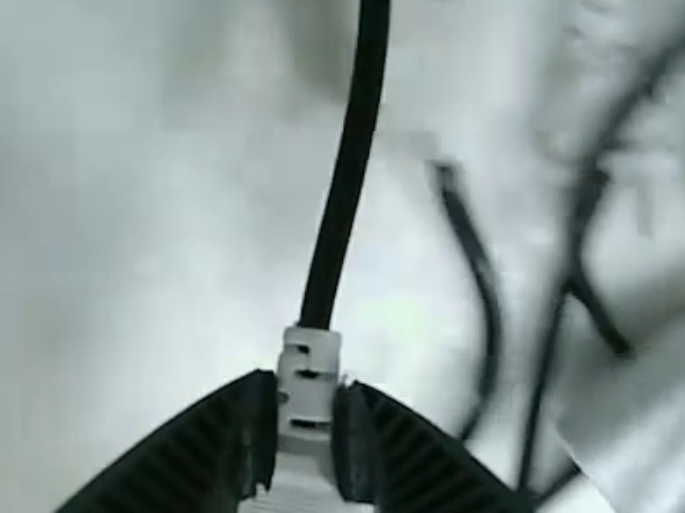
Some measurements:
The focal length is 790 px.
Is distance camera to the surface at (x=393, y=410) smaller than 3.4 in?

no

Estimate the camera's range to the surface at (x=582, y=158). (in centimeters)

I'd say 17.0 cm.

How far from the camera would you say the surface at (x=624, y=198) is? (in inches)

About 6.8 in.

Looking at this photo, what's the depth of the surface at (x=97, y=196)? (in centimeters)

It's 15.7 cm away.

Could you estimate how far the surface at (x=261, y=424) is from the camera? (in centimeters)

It's about 12.1 cm away.

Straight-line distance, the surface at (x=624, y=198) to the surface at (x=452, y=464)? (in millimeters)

Looks like 88 mm.

